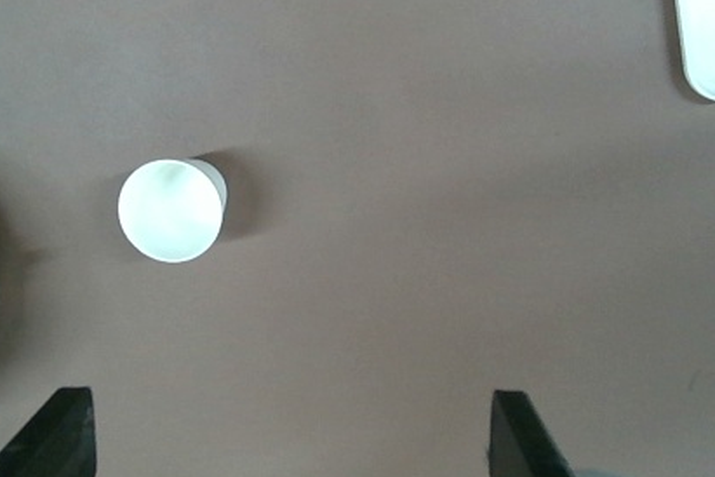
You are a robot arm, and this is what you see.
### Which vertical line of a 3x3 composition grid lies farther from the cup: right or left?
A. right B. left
A

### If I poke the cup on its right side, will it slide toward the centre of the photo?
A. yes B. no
B

